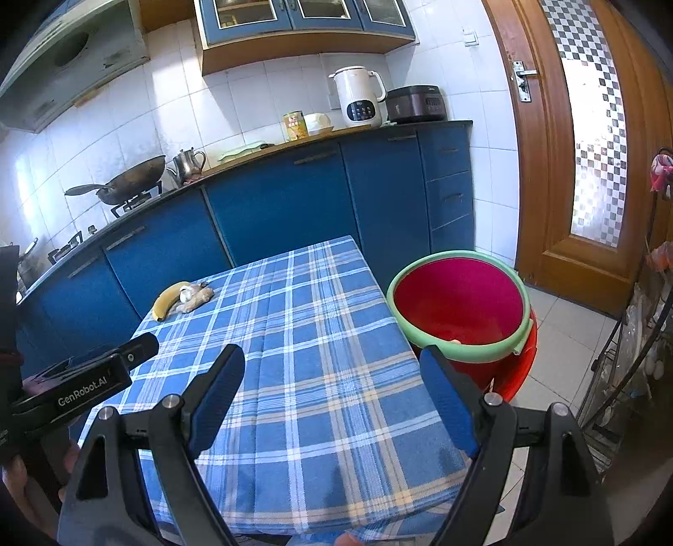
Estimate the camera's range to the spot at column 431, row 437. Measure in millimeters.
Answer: 189 millimeters
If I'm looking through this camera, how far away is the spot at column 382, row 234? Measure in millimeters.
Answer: 1023 millimeters
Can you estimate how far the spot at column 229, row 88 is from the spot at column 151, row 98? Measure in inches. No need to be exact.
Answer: 16 inches
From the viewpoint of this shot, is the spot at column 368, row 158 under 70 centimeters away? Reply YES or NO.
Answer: NO
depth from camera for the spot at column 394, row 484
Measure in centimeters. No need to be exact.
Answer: 16 centimeters
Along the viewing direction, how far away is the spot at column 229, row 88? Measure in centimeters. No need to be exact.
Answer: 93 centimeters
